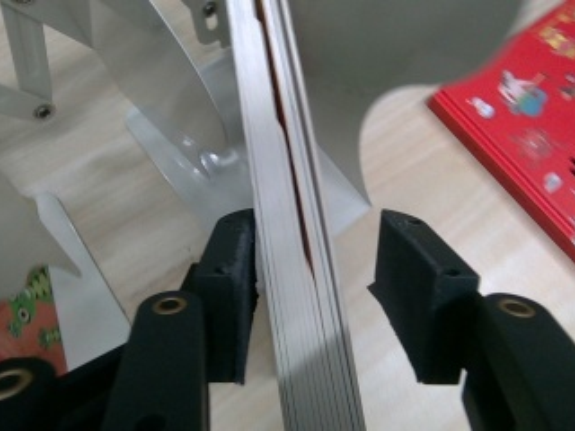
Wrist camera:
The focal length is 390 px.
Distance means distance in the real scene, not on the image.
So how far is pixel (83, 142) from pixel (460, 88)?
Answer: 23.2 cm
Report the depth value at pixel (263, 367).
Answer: 20.0 cm
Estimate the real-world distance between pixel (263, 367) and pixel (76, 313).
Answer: 10.1 cm
